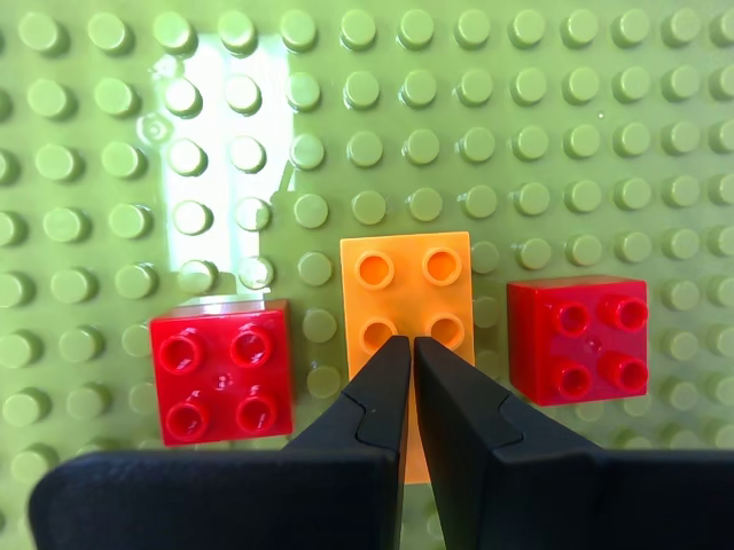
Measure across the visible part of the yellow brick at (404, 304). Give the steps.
Physical size ≈ 3.2 cm
Endpoints: (345, 308), (472, 300)
Apparent size = sqrt((472 - 345)^2 + (308 - 300)^2) = 127 px
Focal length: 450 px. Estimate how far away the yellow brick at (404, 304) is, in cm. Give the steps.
Distance from the camera = focal length * physical size / apparent size = 450 * 3.2 / 127 = 11.3 cm
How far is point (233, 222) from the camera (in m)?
0.123
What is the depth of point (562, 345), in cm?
11.8
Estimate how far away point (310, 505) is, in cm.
3.5
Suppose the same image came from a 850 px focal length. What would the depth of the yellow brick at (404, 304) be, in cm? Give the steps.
Distance from the camera = focal length * physical size / apparent size = 850 * 3.2 / 127 = 21.4 cm
